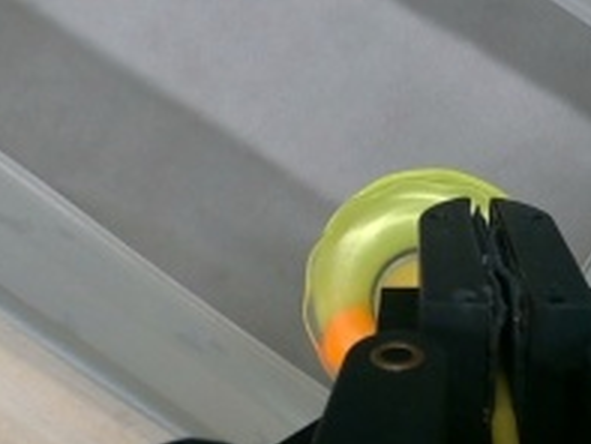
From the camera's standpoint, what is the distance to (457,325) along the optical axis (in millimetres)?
81

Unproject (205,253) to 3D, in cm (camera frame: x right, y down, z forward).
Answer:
(-4.9, 1.8, 38.7)

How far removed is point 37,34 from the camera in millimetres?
411

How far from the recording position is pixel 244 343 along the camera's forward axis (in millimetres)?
376

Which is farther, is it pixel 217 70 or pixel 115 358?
pixel 217 70

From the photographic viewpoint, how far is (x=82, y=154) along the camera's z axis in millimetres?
401

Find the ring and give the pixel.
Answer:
(388,259)

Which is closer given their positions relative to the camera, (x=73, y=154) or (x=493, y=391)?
(x=493, y=391)

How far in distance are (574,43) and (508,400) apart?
0.341 metres

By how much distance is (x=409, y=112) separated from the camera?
378 mm

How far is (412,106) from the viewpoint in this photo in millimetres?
378

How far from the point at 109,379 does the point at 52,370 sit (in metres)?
0.224

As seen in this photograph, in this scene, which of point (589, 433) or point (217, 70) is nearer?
point (589, 433)

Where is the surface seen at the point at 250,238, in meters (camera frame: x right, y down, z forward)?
(-0.024, 0.009, 0.384)

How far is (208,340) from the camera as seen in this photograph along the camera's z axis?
0.340 metres

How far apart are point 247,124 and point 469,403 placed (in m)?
0.322

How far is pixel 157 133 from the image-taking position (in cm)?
39.6

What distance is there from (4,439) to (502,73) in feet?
1.153
